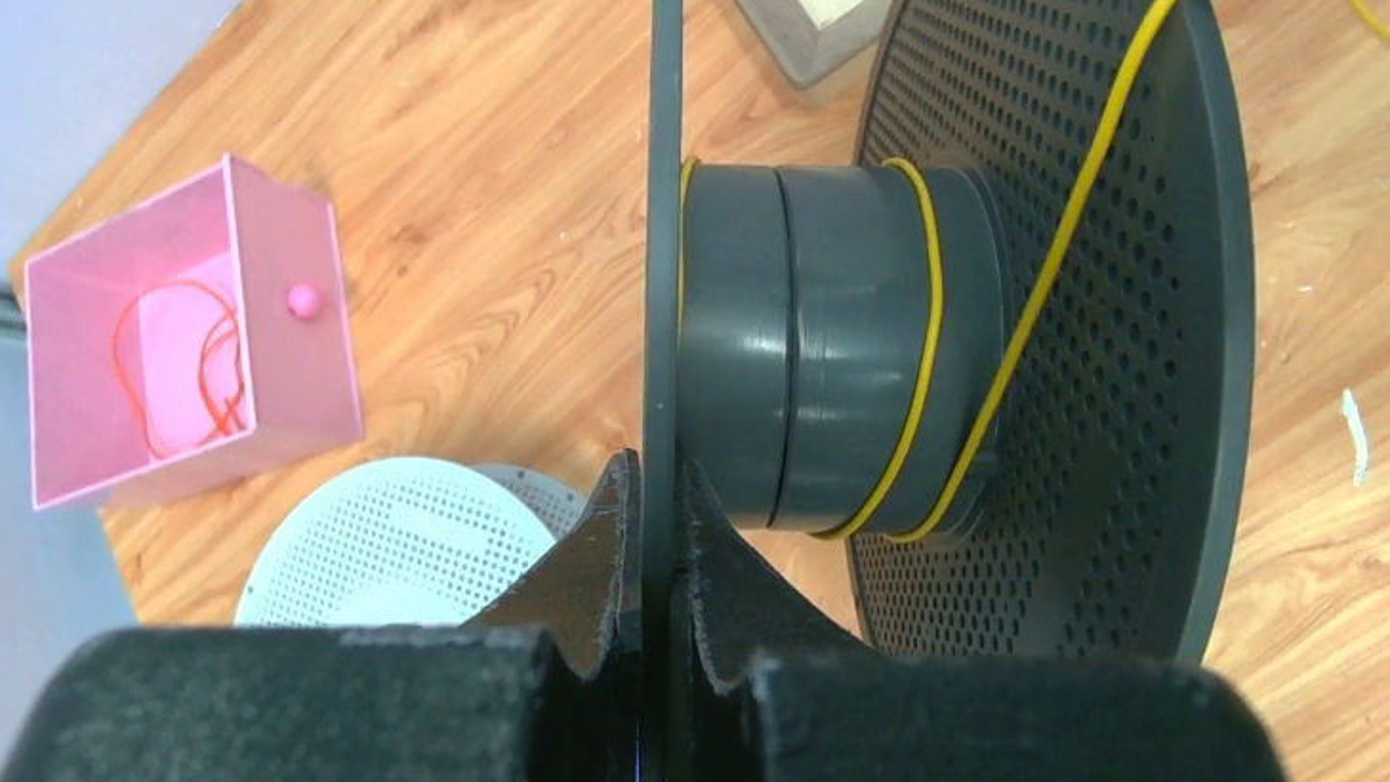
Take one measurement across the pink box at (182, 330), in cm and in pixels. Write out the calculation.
Real size ≈ 18.5 cm
Edge pixels: (29, 352), (344, 308)
Apparent size = √((344 − 29)² + (352 − 308)²) = 318 px
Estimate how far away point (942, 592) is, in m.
0.16
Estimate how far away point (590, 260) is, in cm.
42.2
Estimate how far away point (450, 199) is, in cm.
46.1
